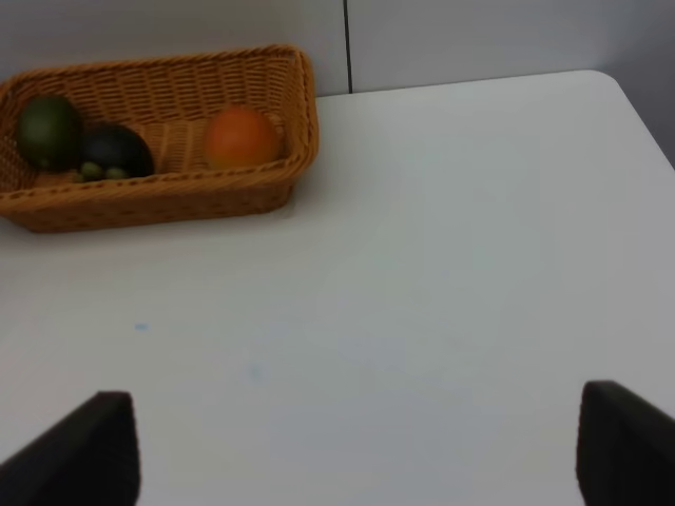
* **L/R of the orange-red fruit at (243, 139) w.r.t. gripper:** left
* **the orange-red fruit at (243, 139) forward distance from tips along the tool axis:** 44.0 centimeters
